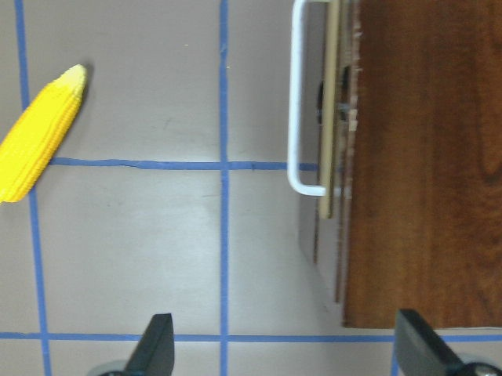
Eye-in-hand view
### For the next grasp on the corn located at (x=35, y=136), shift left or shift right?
Left, no doubt.

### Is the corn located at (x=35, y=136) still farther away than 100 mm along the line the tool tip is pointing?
Yep

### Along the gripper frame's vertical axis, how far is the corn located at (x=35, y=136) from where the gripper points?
The gripper should go 90 mm up.

